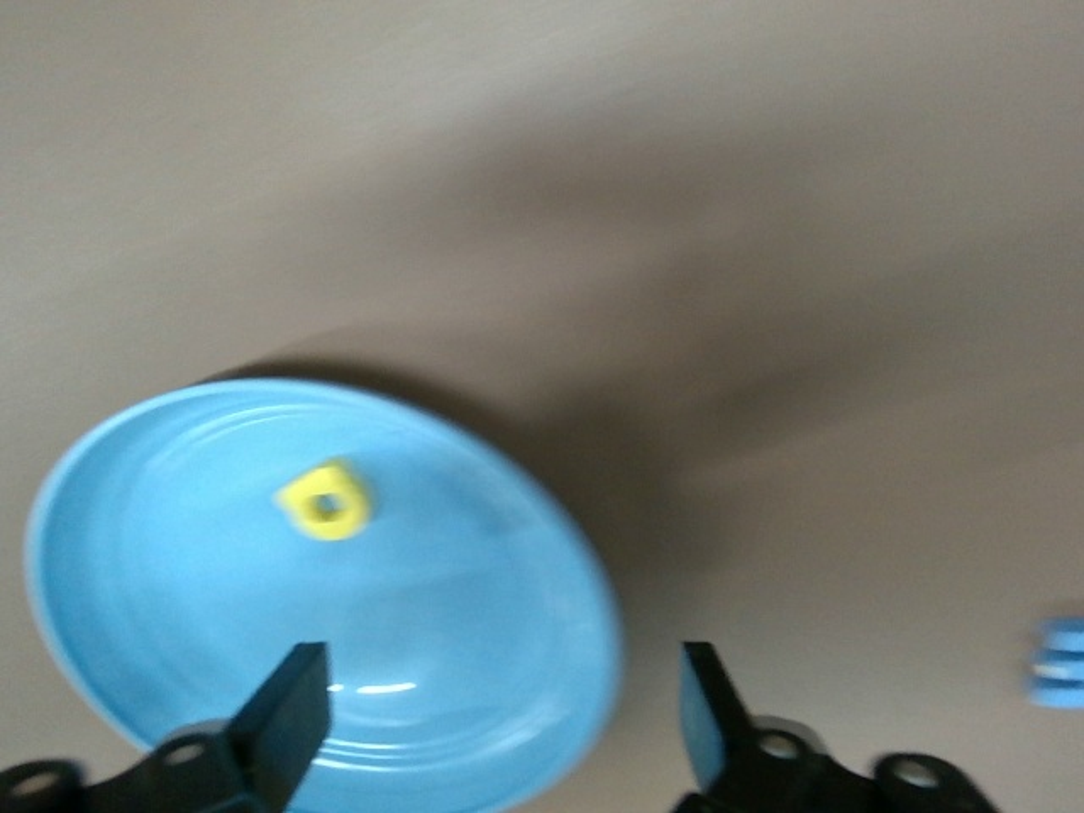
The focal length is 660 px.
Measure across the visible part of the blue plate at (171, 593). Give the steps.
Actual span: about 19.4 cm
Opposite edges: (48, 479), (605, 719)
Span in pixels = sqrt((605 - 48)^2 + (719 - 479)^2) = 607 px
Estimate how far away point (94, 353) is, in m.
0.209
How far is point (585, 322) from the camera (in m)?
0.194
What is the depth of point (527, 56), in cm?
16.6
